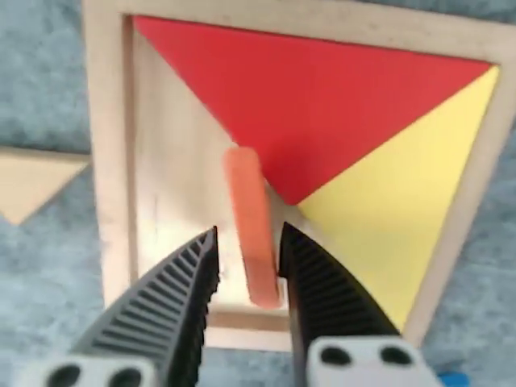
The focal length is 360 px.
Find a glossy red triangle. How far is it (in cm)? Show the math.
Position in the image: (314, 104)
Opposite edges: (290, 203), (312, 39)
Size in the image = √((312 − 290)² + (203 − 39)²) = 165 px
Actual size ≈ 5.1 cm
Depth = focal length × actual size / size in the image = 360 × 5.1 / 165 = 11.1 cm
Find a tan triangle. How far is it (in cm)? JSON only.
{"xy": [33, 175], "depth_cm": 11.6}
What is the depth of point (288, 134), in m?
0.112
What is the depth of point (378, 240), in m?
0.132
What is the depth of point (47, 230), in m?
0.133
